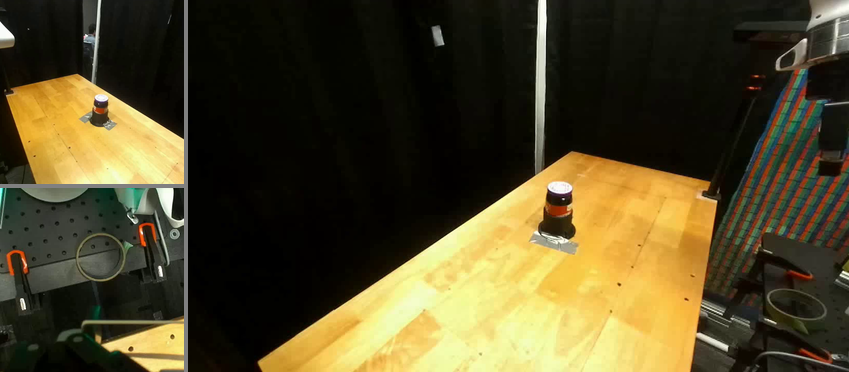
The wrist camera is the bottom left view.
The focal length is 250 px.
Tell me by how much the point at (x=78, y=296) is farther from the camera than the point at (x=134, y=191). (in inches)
35.5 inches.
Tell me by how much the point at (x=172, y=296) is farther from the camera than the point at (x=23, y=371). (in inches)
47.5 inches.
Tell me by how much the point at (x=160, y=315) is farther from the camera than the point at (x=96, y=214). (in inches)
34.0 inches.
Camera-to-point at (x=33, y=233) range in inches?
17.2 inches.
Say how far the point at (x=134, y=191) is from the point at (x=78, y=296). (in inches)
36.9 inches.
